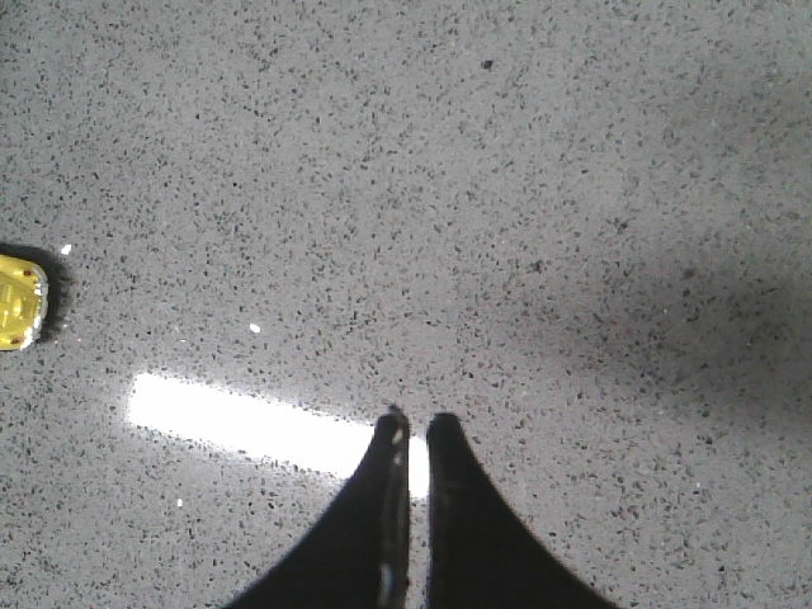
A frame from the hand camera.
Distance of the yellow beetle from the lens?
=> I'd estimate 11.4 inches.
Camera view: the yellow beetle left or right of the gripper?
=> left
